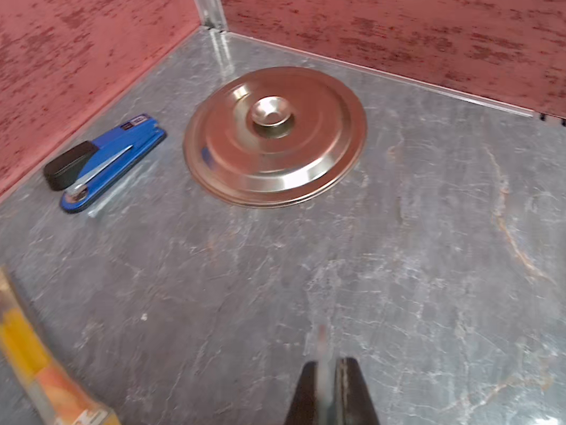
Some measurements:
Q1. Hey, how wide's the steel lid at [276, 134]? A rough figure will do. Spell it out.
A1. twenty-six centimetres

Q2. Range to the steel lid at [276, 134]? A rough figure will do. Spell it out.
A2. fifty centimetres

